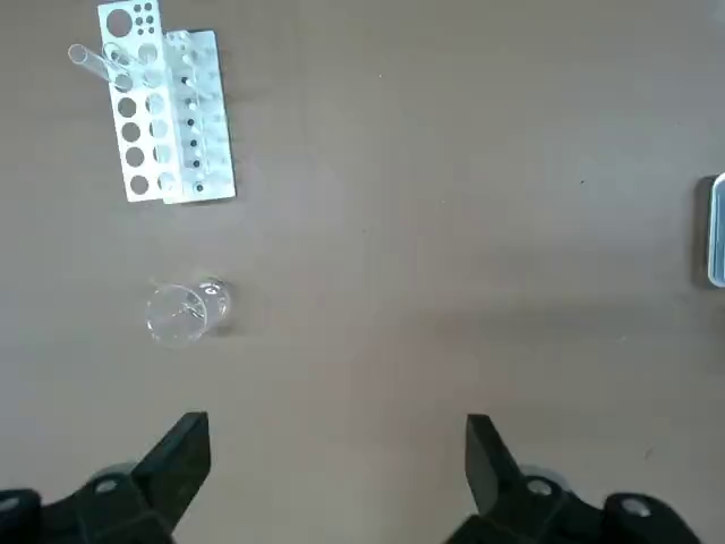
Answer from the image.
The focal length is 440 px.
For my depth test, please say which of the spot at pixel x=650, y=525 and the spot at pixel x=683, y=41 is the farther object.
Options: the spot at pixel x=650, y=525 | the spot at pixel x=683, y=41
the spot at pixel x=683, y=41
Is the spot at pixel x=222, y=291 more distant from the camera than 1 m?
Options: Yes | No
No
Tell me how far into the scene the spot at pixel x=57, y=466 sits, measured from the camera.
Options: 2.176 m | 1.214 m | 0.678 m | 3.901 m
0.678 m
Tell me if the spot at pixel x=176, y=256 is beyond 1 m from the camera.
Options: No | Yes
No
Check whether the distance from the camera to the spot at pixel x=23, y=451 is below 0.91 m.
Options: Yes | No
Yes
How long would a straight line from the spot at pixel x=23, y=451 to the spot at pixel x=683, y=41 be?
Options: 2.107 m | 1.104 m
1.104 m
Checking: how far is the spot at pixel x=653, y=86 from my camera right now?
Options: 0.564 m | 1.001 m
0.564 m
